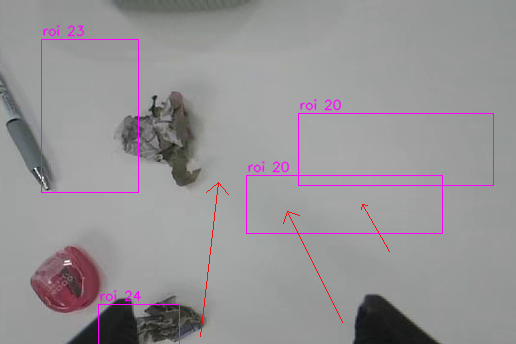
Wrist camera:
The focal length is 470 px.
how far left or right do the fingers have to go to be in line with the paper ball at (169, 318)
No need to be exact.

Left 5 centimeters.

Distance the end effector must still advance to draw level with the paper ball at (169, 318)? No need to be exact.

15 centimeters.

